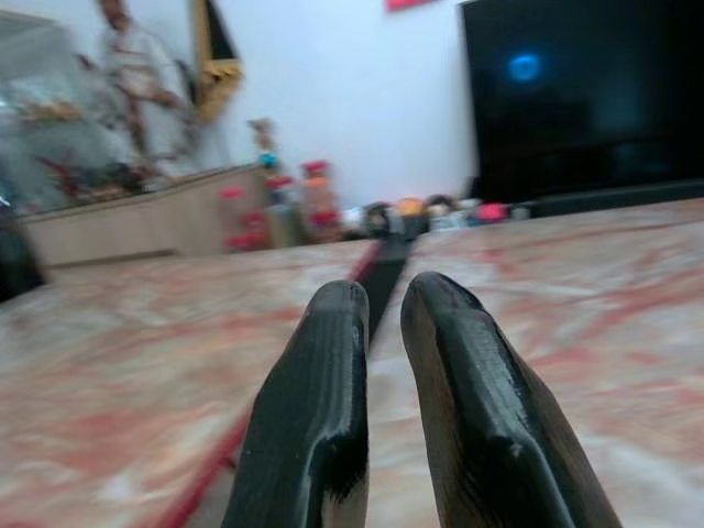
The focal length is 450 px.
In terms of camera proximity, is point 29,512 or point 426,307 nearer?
point 426,307

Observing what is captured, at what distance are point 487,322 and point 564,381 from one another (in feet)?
1.156

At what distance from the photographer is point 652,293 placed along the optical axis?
49.7 centimetres

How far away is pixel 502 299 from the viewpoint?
0.556m

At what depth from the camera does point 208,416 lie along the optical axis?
429mm

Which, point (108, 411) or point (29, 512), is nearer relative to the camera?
point (29, 512)

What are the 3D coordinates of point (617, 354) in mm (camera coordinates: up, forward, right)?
(-79, 399, 239)

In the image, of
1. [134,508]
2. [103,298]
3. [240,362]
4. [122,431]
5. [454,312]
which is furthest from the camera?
[103,298]

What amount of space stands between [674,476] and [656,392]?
0.294 feet

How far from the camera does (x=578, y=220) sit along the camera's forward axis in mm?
872

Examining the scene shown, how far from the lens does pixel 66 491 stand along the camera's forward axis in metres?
0.362

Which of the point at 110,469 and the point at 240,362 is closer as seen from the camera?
the point at 110,469

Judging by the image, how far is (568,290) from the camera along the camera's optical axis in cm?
54.4

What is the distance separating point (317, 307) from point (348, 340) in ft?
0.055

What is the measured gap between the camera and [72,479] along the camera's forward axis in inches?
14.72

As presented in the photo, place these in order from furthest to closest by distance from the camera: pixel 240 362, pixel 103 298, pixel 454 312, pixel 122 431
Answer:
pixel 103 298 → pixel 240 362 → pixel 122 431 → pixel 454 312

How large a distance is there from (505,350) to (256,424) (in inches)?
1.51

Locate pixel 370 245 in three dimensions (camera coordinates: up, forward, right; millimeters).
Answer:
(45, 940, 34)

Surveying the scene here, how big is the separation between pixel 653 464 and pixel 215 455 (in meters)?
0.322

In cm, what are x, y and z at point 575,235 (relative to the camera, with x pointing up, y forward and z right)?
(5.7, 80.1, 40.3)

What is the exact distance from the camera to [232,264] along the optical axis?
971 mm

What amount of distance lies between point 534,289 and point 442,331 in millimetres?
544

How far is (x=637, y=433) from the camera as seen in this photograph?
0.999 feet
